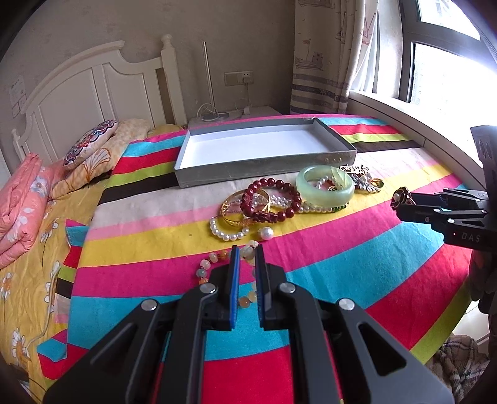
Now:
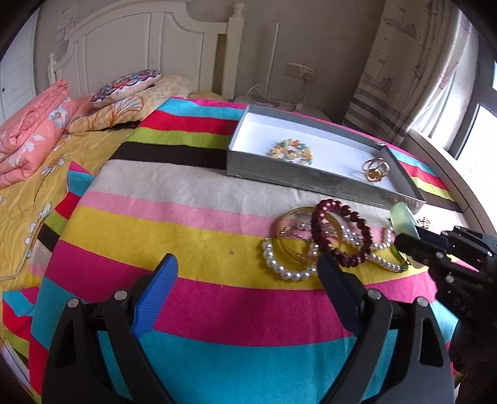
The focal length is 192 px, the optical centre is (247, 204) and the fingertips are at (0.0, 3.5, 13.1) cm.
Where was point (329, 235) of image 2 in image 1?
[258, 204]
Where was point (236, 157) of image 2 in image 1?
[182, 173]
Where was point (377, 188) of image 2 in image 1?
[305, 155]
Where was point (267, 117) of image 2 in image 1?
[207, 134]
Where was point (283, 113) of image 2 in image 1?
[219, 126]
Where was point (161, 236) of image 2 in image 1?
[144, 239]
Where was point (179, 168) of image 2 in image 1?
[147, 194]
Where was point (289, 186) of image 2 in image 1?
[226, 180]
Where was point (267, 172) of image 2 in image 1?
[206, 175]
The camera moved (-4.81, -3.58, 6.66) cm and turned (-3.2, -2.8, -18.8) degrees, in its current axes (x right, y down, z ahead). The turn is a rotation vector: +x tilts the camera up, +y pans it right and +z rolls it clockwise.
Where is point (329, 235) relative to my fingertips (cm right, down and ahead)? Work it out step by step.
In image 1: (258, 204)
Lens distortion: too large to triangulate
Estimated depth ≈ 16.5 cm
Right of the camera ≈ 7.5 cm
Down from the camera ≈ 2.8 cm
Offset = (right, down, depth) − fingertips = (7.5, 2.8, 16.5) − (0.0, 3.5, 13.1) = (7.5, -0.7, 3.4) cm
Would closing now pinch that exact spot? no
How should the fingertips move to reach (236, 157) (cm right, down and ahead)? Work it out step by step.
In image 1: (182, 173)
Lens distortion: too large to triangulate
Estimated depth ≈ 18.9 cm
Right of the camera = (x − centre x) × depth / focal length = (236 − 247) × 18.9 / 192 = -1.1 cm
Down from the camera = (y − centre y) × depth / focal length = (157 − 204) × 18.9 / 192 = -4.6 cm
Offset = (right, down, depth) − fingertips = (-1.1, -4.6, 18.9) − (0.0, 3.5, 13.1) = (-1.1, -8.1, 5.8) cm
Would closing now pinch that exact spot? no
